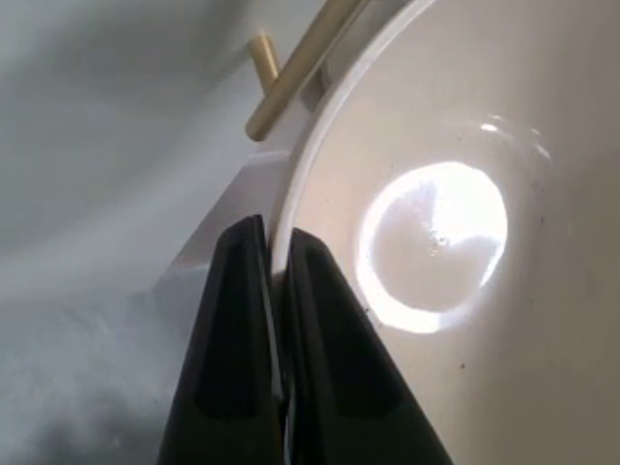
Q1. Which is closer: the spot at pixel (115, 371), the spot at pixel (401, 322)?
[A] the spot at pixel (115, 371)
[B] the spot at pixel (401, 322)
A1. [B]

Q2. Quick one: depth of the spot at pixel (34, 346)?
[A] 1002 mm
[B] 645 mm
A2. [B]

Q3. 200 mm: is the spot at pixel (397, 106) farther than that from the camera?
[A] No
[B] Yes
A3. [A]

Q4. Work out how far the spot at pixel (560, 83) is from the camera's viewpoint.
[A] 161 mm
[B] 75 mm
[C] 347 mm
A4. [A]

Q5. Distance of the spot at pixel (569, 388) from the lens?
[A] 173 mm
[B] 323 mm
[C] 603 mm
[D] 1125 mm
A5. [A]

